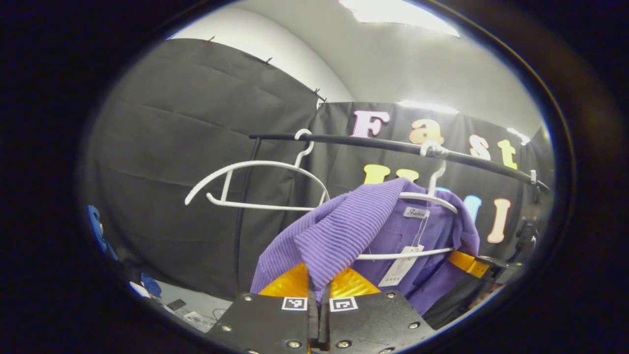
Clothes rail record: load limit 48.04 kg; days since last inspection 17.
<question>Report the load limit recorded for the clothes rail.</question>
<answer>48.04 kg</answer>
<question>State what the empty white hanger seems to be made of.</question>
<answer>It seems to be made of plastic.</answer>
<question>What's the distance from my viewpoint to the paper tag at pixel (x=399, y=265) in cm?</question>
<answer>18.0</answer>
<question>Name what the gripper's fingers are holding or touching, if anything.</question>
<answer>The purple garment</answer>
<question>Does the camera see the spot at pixel (x=351, y=73) from a shorter distance than the black rail at pixel (x=373, y=142)? Answer yes or no.</question>
<answer>No.</answer>
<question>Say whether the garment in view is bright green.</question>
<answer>No, it isn't.</answer>
